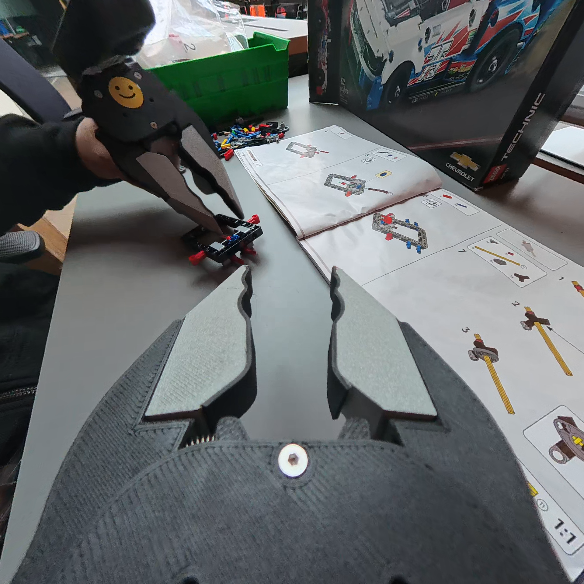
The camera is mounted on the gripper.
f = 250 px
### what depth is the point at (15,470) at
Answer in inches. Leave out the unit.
7.1

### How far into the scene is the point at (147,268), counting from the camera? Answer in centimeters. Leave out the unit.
26.2

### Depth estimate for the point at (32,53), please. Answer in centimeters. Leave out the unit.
370.2

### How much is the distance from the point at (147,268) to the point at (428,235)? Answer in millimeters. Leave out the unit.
294

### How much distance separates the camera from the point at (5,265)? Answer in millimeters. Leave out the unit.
270

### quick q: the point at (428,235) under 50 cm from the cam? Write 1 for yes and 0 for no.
1

